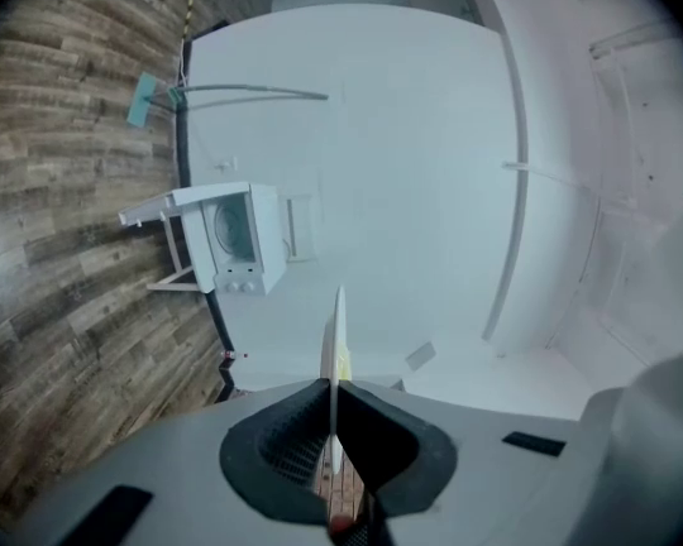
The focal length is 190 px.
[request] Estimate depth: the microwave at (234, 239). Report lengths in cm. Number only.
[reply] 84.5
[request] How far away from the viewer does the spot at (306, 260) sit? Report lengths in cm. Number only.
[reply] 108.2
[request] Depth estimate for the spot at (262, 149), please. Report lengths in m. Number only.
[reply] 0.877
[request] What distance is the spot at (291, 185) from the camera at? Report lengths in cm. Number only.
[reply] 94.6
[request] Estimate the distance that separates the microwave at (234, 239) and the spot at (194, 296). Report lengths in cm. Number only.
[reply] 59.0
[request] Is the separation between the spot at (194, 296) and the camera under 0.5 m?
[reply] No
